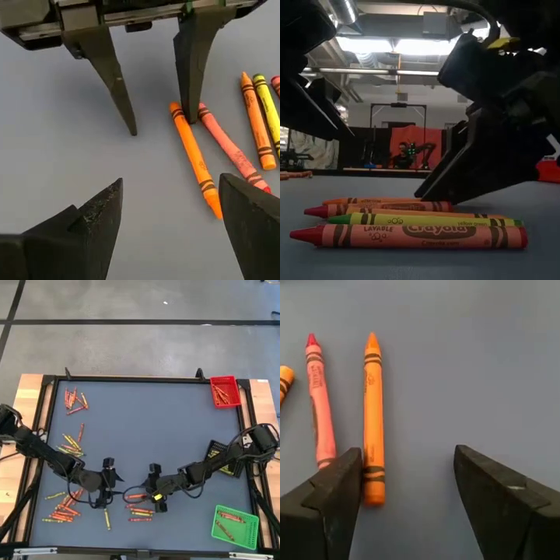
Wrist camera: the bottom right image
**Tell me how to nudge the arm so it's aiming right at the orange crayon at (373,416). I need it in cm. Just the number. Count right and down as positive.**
(-1.6, -1.7)

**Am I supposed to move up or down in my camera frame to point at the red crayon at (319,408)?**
up

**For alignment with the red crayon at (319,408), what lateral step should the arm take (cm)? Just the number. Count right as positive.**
-4.1

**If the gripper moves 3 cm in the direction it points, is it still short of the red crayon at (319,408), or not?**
No.

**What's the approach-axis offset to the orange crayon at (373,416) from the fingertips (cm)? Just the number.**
1.0

